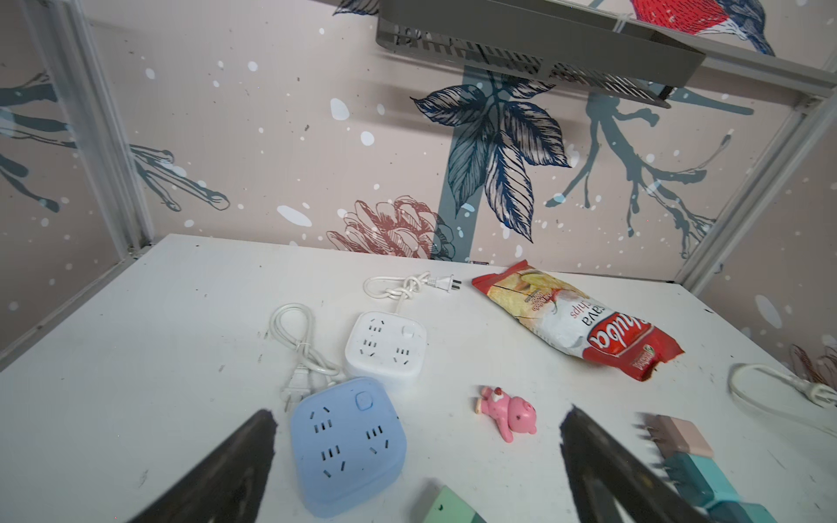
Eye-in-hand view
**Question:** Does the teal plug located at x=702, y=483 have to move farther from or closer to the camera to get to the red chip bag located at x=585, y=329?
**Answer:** Farther

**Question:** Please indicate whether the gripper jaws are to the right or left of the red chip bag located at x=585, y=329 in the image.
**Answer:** Left

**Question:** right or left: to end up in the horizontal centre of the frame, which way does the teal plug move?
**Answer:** Left

